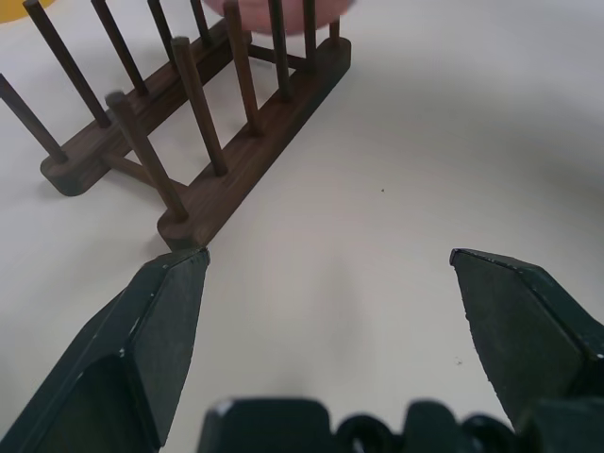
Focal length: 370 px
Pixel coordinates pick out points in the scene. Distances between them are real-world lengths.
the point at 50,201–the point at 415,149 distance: 23cm
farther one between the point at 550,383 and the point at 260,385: the point at 260,385
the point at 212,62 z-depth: 29cm
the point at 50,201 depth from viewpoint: 23cm
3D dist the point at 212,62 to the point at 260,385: 24cm
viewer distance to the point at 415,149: 23cm
